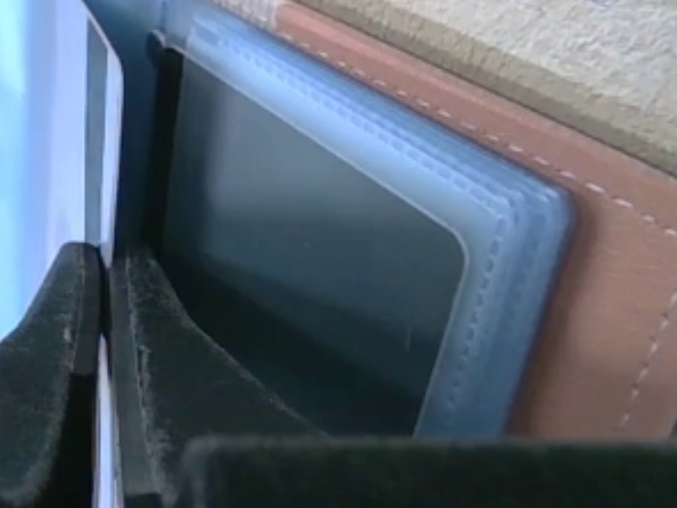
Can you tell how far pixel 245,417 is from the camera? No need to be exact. 3 inches or so.
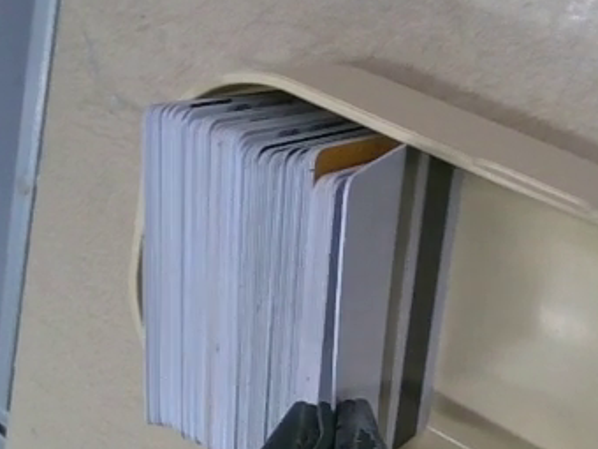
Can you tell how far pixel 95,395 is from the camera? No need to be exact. 12 inches or so.
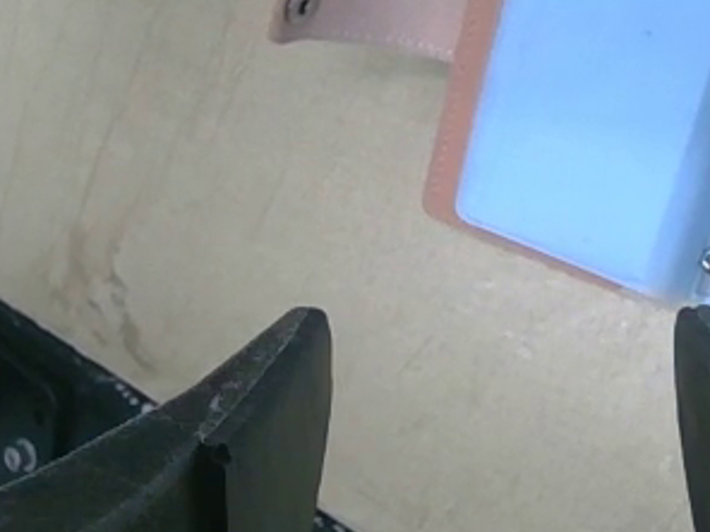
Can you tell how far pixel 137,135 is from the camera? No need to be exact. 15 inches or so.
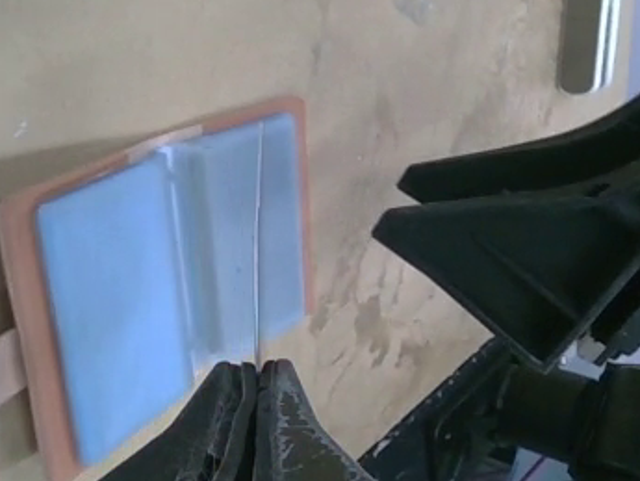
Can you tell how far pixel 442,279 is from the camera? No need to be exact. 12 inches or so.
